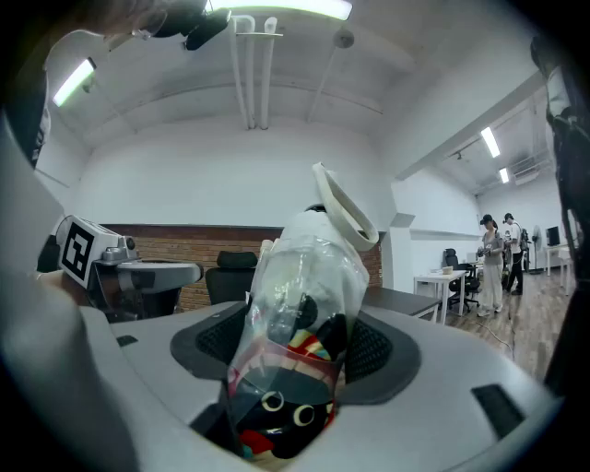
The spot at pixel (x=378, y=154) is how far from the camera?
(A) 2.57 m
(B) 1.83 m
B

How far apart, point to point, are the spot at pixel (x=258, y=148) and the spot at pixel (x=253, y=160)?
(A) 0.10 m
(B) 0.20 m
B

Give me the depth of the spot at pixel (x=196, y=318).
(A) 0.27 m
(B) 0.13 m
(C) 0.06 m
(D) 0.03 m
C

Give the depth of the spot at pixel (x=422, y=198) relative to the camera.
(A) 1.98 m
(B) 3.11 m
A

